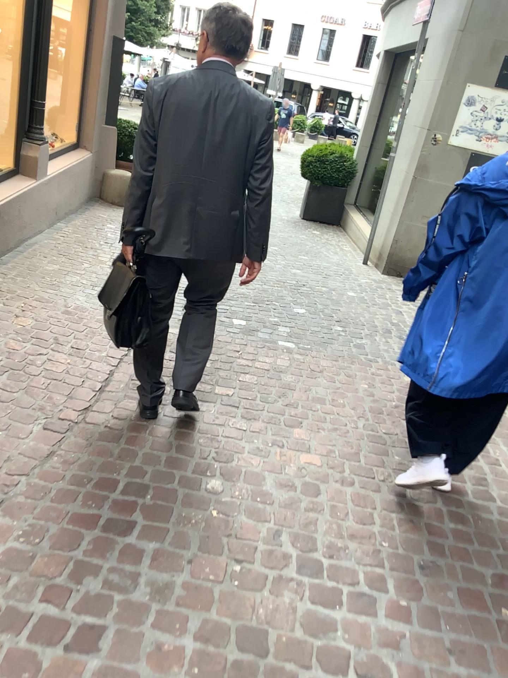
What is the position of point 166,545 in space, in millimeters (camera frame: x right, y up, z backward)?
(-276, -682, -1788)

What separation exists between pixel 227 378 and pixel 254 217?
1177 millimetres

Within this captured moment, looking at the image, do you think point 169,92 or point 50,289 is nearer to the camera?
point 169,92

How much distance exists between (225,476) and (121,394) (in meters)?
0.76

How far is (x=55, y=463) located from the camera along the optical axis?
6.86 feet

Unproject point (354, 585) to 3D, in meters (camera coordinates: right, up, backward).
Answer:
(0.32, -0.80, -1.77)

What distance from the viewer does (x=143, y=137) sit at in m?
2.06

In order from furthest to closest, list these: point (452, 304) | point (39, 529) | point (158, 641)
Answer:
point (452, 304), point (39, 529), point (158, 641)

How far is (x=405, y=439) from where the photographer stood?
265cm

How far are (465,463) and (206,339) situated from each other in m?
1.20

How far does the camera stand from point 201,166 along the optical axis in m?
2.03

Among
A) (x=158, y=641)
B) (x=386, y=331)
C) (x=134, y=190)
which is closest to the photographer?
(x=158, y=641)

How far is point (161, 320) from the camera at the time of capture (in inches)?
87.0

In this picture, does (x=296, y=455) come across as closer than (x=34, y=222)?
Yes

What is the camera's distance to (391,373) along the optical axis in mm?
3568

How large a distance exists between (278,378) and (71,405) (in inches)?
46.3

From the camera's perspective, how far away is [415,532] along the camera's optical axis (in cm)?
207

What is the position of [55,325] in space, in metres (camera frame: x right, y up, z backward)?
(-1.13, 0.03, -3.21)

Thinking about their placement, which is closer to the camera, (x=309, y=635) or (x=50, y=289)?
(x=309, y=635)

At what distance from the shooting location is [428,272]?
2.09 m

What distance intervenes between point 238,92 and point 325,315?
2.50 metres

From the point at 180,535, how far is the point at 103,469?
0.45 meters

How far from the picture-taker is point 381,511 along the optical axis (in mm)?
2158
